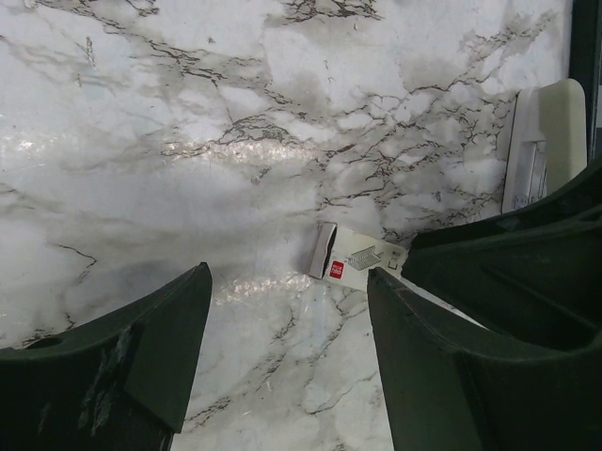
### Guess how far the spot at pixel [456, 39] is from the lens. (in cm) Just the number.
24.3

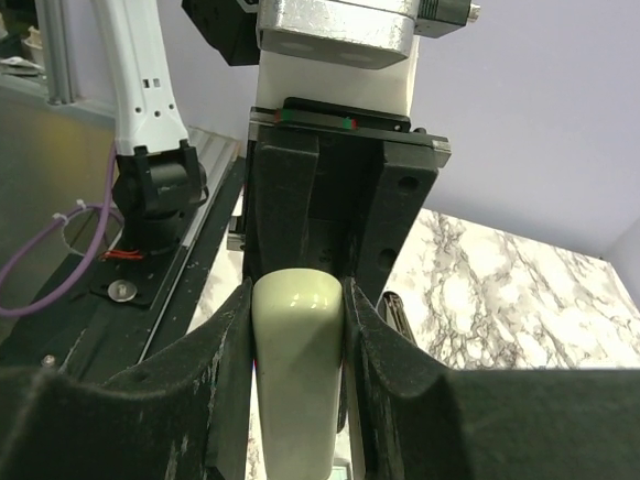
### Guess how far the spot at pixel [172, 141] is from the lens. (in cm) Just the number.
44.7

